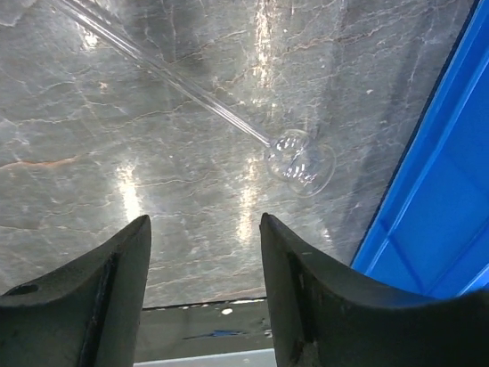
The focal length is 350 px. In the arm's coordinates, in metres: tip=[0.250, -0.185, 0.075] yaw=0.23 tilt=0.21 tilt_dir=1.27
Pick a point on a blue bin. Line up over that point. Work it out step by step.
Blue bin: pixel (424, 246)
Spot straight below the gripper: (193, 137)
Error right in the image ≈ 0.137 m
Error up in the image ≈ -0.059 m
Image right, in the arm's axes = (cos(yaw), sin(yaw)) = (cos(0.23), sin(0.23)) = (0.974, 0.228)
Image up, in the arm's axes = (-sin(yaw), cos(yaw)) = (-0.228, 0.974)
Move = error right × image right + error up × image up = 0.137 × (0.974, 0.228) + (-0.059) × (-0.228, 0.974) = (0.147, -0.026) m
Target = tip + move = (0.250, -0.185) + (0.147, -0.026) = (0.397, -0.211) m
Length of the move = √(0.147² + (-0.026)²) = 0.149 m
Lined up to begin with (within 0.02 m)? 0.149 ≥ 0.02, so no
